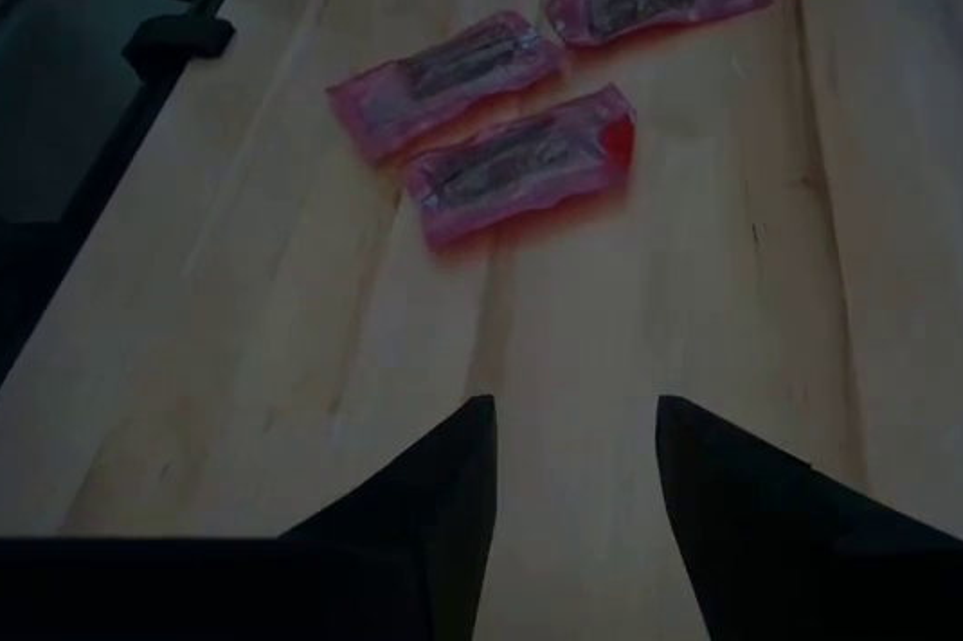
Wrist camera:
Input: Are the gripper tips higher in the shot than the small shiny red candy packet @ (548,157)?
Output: no
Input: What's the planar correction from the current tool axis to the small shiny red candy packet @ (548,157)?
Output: left: 0.1 inches, up: 1.3 inches
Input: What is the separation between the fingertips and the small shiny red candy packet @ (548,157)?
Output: 6.9 inches
